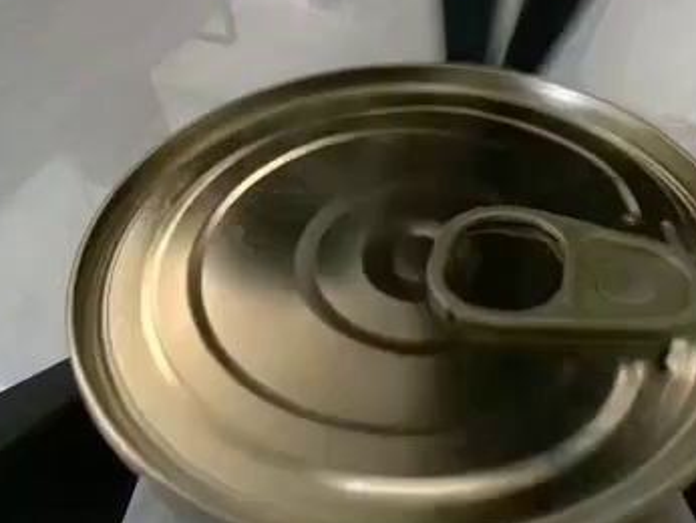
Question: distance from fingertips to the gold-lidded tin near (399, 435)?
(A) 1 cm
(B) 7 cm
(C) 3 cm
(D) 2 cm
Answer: C

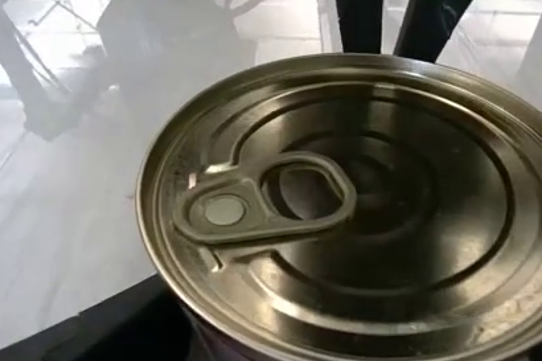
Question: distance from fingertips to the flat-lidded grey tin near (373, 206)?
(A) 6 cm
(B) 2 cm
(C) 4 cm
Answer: C

